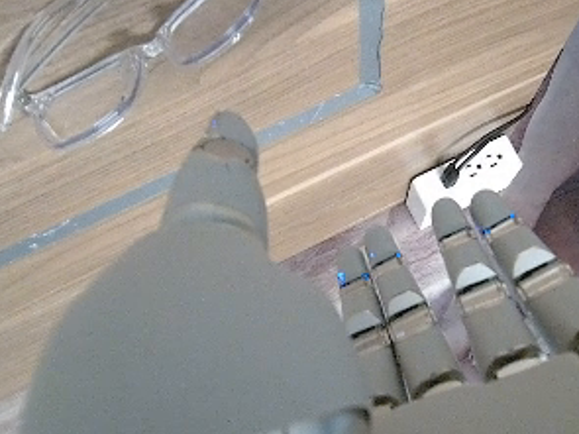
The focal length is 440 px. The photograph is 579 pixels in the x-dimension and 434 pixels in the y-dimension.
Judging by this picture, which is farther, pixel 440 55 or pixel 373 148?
pixel 373 148

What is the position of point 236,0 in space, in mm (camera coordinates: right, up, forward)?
(-24, 100, 249)

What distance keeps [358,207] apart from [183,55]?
1.071 ft

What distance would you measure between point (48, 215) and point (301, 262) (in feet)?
1.057

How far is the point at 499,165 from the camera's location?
1.744ft

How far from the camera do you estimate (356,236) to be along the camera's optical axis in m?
0.596

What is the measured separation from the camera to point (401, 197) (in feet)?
1.913

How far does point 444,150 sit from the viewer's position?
0.512 meters

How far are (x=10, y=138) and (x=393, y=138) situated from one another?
0.304m

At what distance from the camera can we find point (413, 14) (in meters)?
0.304

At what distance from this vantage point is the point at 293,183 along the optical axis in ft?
1.432

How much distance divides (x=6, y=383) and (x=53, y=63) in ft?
1.518

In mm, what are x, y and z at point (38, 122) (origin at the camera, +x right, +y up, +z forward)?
(-129, 43, 267)

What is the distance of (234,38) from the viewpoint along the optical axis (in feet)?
0.881

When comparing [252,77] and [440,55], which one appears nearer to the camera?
[252,77]

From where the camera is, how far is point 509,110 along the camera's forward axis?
1.623ft

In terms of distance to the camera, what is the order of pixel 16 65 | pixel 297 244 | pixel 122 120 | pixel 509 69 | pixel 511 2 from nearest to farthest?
pixel 16 65 < pixel 122 120 < pixel 511 2 < pixel 509 69 < pixel 297 244

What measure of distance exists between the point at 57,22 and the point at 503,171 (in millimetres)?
488

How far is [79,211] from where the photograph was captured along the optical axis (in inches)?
13.57

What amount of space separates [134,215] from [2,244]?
8.4 cm

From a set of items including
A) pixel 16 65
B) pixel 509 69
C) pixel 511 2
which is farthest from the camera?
pixel 509 69

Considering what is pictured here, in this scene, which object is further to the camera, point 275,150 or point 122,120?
point 275,150

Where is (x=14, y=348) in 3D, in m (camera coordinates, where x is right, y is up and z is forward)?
(-0.275, -0.127, 0.492)
